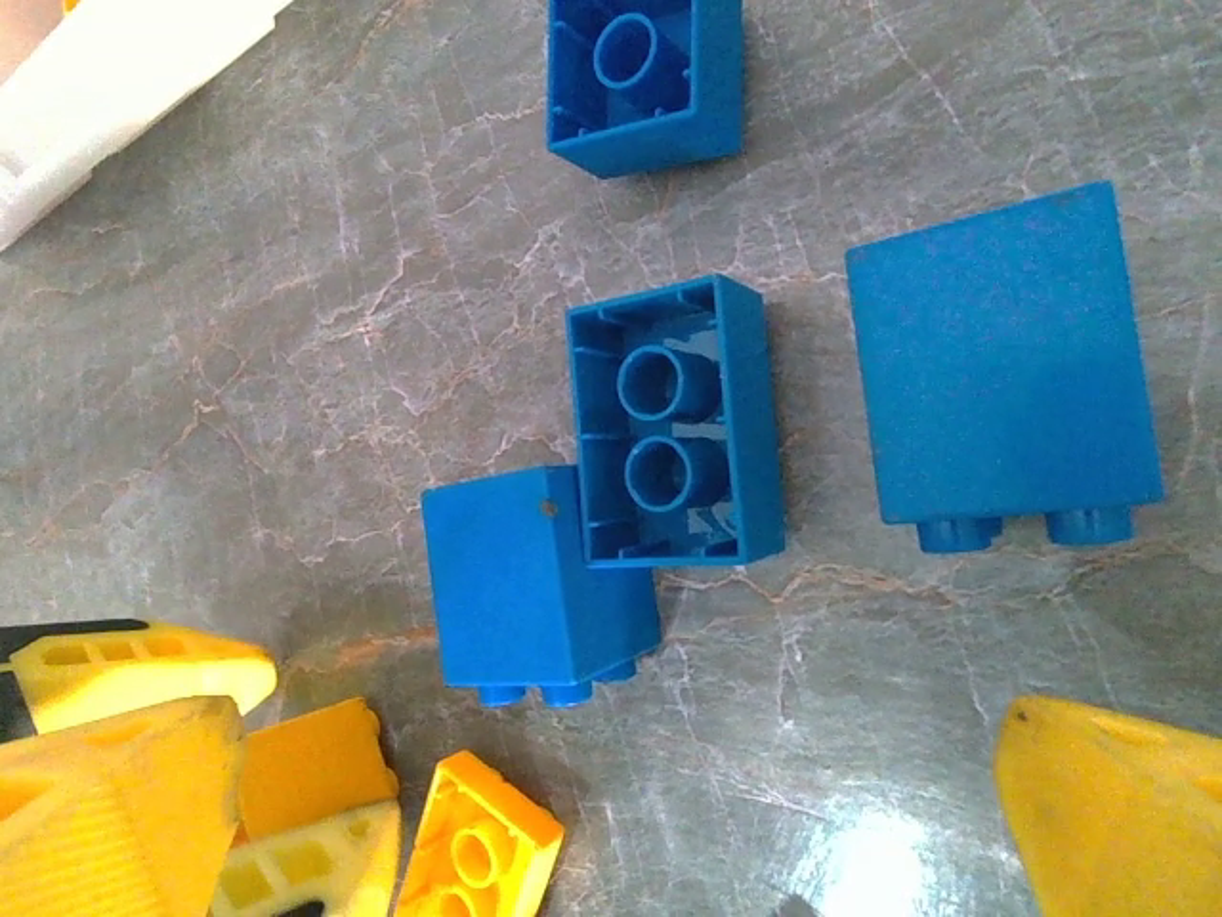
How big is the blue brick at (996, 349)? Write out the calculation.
Actual size ≈ 3.8 cm
Endpoints: (975, 217), (1024, 514)
Apparent size = √((1024 − 975)² + (514 − 217)²) = 301 px
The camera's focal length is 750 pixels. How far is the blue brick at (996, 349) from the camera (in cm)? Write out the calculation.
Depth = focal length × actual size ÷ apparent size = 750 × 3.8 ÷ 301 = 9.5 cm
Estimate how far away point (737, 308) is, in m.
0.126
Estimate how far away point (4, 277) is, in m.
0.334
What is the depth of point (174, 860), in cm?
8.0
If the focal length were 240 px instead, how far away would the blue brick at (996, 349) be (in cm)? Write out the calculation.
Depth = focal length × actual size ÷ apparent size = 240 × 3.8 ÷ 301 = 3.0 cm
